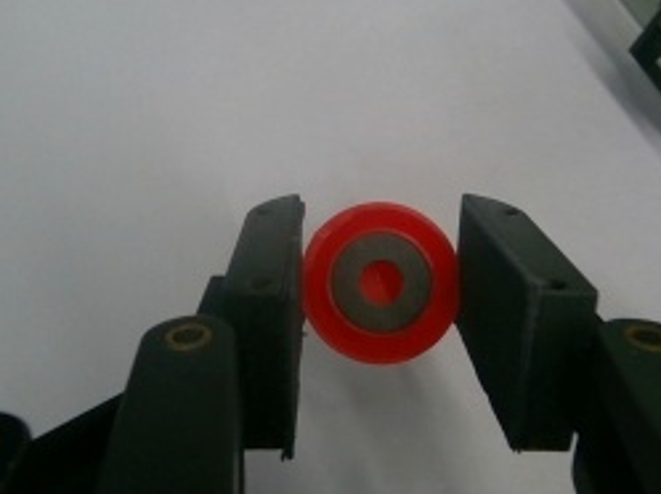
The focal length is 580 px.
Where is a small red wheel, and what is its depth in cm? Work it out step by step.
Pixel: (380, 261)
Opposite edges: (380, 203), (380, 362)
Size in pixels = 362 - 203 = 159 px
Physical size ~ 2.4 cm
Depth = focal length * physical size / size in pixels = 580 * 2.4 / 159 = 8.8 cm
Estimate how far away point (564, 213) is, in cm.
14.8
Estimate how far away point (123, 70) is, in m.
0.173
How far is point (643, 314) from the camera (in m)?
0.138
